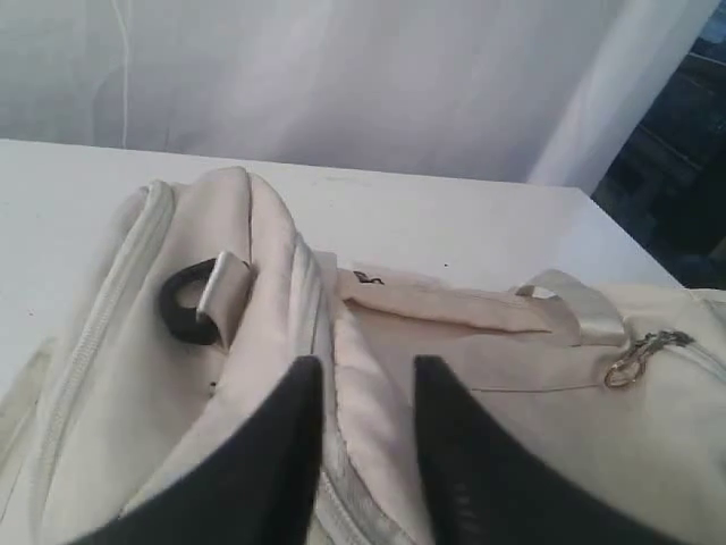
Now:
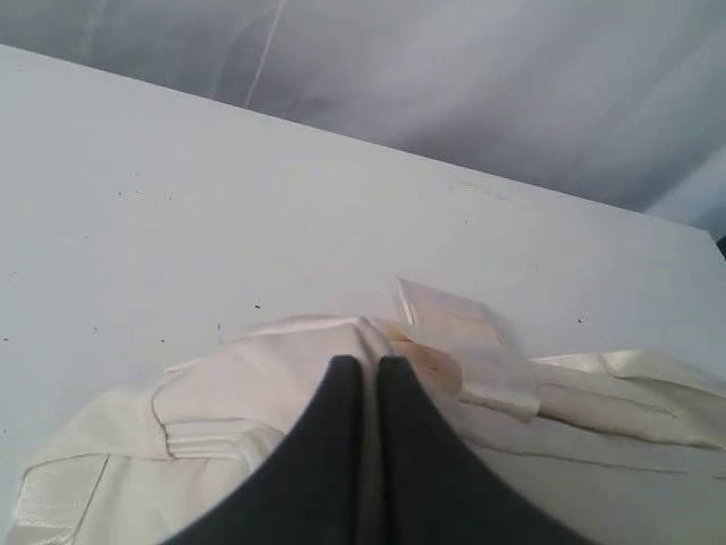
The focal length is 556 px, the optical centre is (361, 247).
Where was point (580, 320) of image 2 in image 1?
[446, 264]
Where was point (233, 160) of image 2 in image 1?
[104, 185]
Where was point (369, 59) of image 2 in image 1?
[217, 89]
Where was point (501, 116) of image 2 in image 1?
[352, 118]
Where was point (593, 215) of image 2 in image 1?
[463, 188]
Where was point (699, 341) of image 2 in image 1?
[569, 266]
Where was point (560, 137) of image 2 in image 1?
[411, 128]
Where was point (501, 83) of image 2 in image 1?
[339, 89]
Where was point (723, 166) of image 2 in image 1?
[566, 126]
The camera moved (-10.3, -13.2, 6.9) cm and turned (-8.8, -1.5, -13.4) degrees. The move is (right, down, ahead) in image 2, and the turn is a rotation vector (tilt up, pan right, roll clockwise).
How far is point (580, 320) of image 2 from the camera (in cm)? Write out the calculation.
Same point in image 1: (446, 264)
Lens distortion: small
With the camera's turn undone = (446, 264) rotated by (8.8, 1.5, 13.4) degrees = (465, 200)
Shift in y = 200 - 320 = -120 px
Pixels from centre = 200 - 247 = -47 px
Depth = (focal length * move down - pixels from centre * move ahead) / shift = (556 * (-13.2) - (-47) * 6.9) / (-120) = (-7339.2 - (-324.3)) / (-120) = -7014.9 / (-120) = 58.5 cm
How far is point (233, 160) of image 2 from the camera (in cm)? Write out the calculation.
Same point in image 1: (104, 185)
Lens distortion: small
With the camera's turn undone = (104, 185) rotated by (8.8, 1.5, 13.4) degrees = (144, 40)
Shift in y = 40 - 160 = -120 px
Pixels from centre = 40 - 247 = -207 px
Depth = (focal length * move down - pixels from centre * move ahead) / shift = (556 * (-13.2) - (-207) * 6.9) / (-120) = (-7339.2 - (-1428.3)) / (-120) = -5910.9 / (-120) = 49.3 cm
